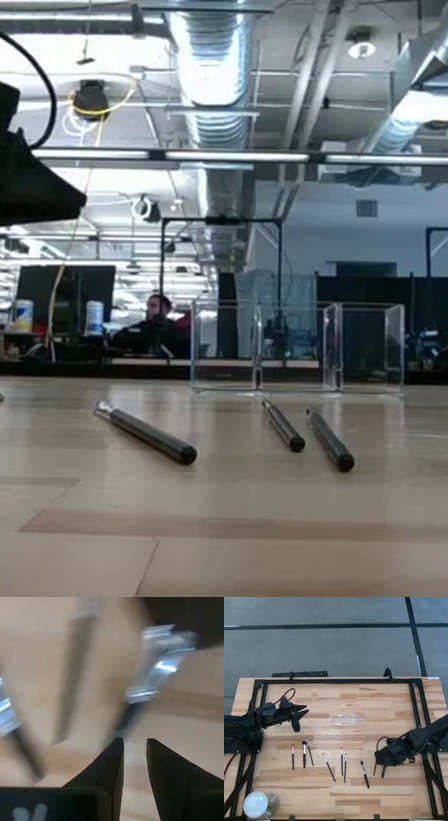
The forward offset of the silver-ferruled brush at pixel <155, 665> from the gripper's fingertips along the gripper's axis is 3.1 centimetres.
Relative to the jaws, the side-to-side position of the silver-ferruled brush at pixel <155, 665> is 1.4 centimetres to the right.
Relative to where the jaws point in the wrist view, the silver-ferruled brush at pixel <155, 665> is 3.7 centimetres up.
